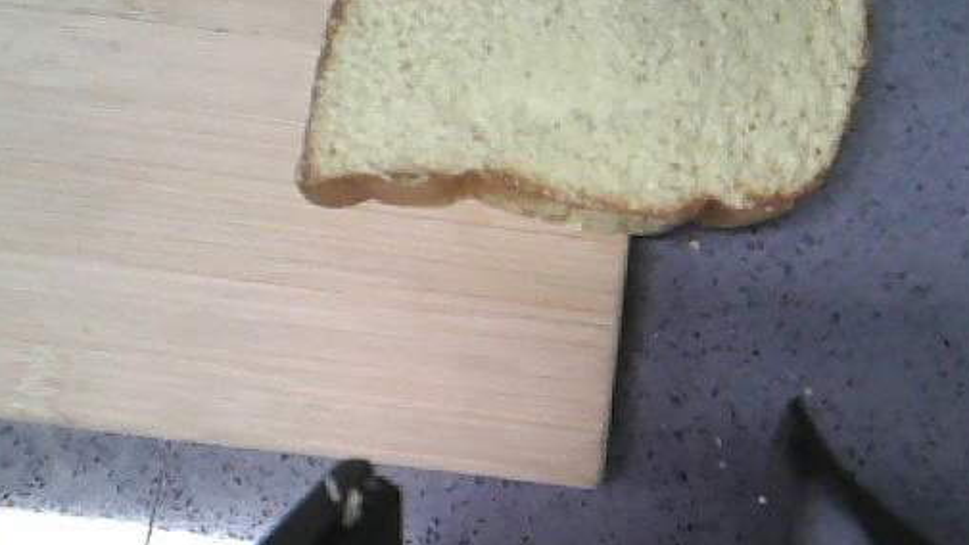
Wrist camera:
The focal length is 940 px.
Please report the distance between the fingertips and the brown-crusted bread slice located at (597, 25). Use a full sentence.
The gap between the jaw tips and the brown-crusted bread slice located at (597, 25) is about 16.0 cm.

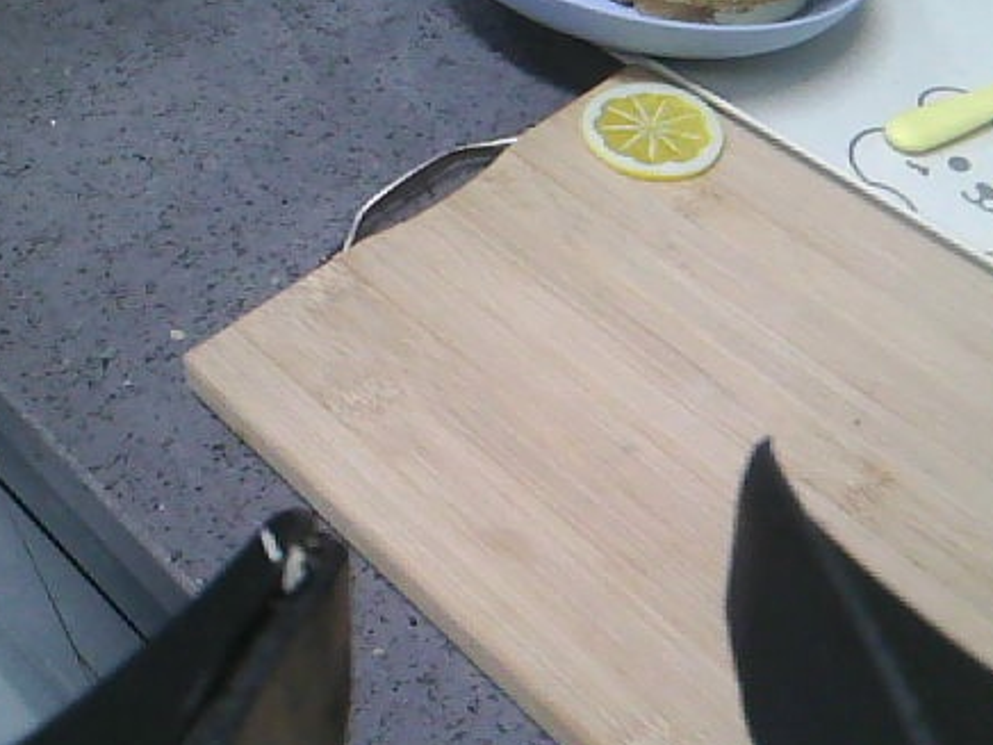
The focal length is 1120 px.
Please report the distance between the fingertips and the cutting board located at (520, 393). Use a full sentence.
The gap between the jaw tips and the cutting board located at (520, 393) is about 24.9 cm.

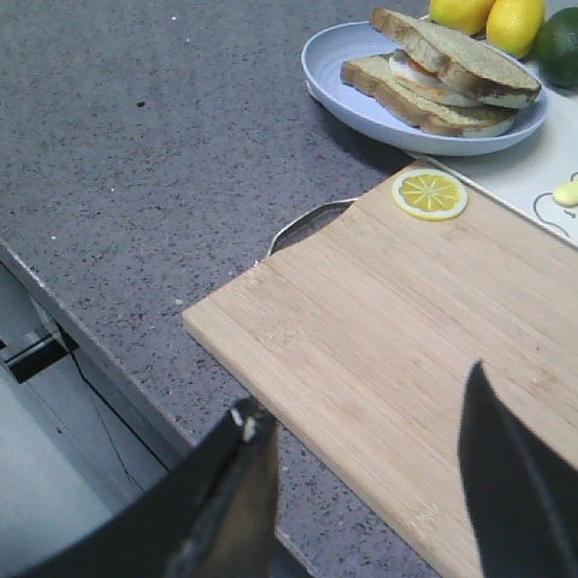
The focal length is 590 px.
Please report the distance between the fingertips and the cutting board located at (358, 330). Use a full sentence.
The gap between the jaw tips and the cutting board located at (358, 330) is about 24.9 cm.

